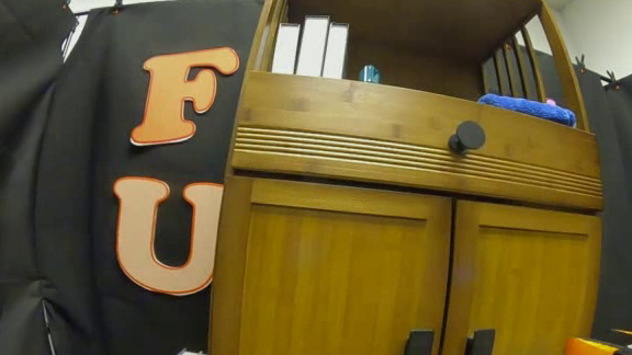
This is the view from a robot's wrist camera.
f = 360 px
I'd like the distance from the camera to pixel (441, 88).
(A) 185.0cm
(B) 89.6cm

B

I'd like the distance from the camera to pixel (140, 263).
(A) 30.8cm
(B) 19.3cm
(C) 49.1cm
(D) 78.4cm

D

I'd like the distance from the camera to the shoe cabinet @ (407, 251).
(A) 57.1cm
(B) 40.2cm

B

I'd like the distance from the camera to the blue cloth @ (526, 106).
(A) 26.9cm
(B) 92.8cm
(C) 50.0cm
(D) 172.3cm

C

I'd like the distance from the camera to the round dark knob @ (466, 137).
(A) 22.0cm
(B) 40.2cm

B

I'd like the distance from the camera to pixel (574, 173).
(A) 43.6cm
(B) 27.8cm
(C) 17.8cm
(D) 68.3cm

A

